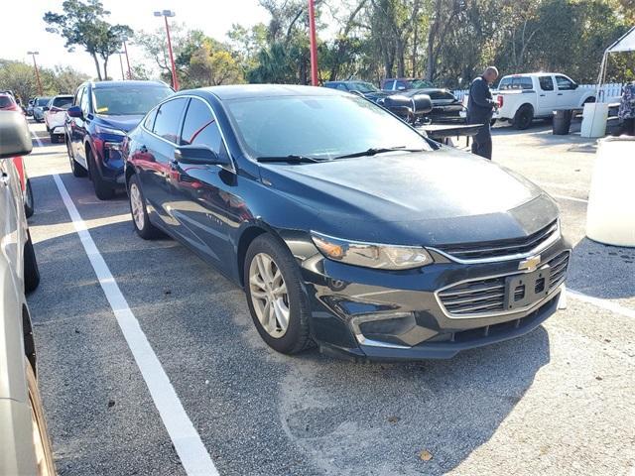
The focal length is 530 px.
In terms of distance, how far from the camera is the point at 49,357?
343cm

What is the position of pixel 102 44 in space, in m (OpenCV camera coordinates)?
(-23.35, -21.09, 57.97)

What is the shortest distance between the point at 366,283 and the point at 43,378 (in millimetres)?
2051

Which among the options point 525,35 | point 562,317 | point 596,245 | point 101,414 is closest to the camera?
point 101,414

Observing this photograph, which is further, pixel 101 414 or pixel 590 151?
pixel 590 151

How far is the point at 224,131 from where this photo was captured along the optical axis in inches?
152

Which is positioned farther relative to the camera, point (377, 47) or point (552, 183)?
point (377, 47)

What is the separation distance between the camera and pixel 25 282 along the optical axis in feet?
14.8

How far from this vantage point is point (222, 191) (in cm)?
369

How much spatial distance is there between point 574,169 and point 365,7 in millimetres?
28068

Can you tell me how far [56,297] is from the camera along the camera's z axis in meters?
4.43

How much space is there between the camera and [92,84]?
9.02 metres

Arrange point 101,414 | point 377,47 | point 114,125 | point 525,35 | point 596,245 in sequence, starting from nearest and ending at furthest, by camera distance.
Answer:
point 101,414 → point 596,245 → point 114,125 → point 525,35 → point 377,47

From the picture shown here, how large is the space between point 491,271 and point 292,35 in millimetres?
39075

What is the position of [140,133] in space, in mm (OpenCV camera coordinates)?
(-1901, -1123, 5723)

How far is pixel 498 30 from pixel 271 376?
97.6ft

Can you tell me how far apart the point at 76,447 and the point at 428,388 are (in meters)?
1.82

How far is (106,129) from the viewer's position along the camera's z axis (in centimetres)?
777

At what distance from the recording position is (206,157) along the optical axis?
370 centimetres

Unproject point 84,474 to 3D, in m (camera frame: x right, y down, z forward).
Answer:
(-1.04, 1.06, 2.39)

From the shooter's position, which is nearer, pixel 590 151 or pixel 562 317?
pixel 562 317

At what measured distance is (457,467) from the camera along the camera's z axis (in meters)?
2.37

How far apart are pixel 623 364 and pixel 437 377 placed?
1110 mm
